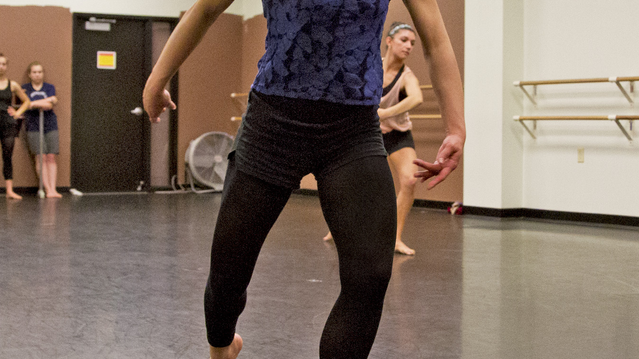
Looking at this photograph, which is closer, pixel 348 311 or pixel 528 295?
pixel 348 311

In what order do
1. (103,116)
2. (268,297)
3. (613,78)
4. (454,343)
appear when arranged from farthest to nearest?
(103,116) → (613,78) → (268,297) → (454,343)

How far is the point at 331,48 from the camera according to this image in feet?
6.83

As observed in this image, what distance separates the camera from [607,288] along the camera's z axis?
16.0ft

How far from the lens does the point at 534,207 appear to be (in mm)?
9326

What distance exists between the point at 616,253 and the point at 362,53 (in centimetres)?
471

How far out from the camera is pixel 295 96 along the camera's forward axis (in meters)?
2.11

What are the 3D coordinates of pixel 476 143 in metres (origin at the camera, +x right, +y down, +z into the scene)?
(1.46, -0.34, 9.53)

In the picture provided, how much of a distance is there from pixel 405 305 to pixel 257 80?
7.66ft

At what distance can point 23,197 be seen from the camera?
37.2 ft

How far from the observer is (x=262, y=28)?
12629 mm

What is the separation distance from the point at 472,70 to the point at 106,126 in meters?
5.19

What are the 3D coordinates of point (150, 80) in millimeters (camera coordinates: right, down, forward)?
(-373, -218, 2247)

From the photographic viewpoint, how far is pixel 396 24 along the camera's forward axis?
18.9 feet

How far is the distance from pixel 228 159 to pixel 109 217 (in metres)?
6.60

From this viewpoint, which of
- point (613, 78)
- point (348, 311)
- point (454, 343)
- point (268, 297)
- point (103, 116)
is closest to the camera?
point (348, 311)

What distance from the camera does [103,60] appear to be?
12.6 meters

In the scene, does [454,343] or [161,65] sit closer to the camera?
[161,65]

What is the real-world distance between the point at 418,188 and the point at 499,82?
4.27 ft

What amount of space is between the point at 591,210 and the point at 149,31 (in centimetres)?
647

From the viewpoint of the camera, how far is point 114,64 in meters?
12.7

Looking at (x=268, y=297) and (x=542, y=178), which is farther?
(x=542, y=178)

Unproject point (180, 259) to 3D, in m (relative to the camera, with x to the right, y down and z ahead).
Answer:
(-0.79, 0.45, 5.81)
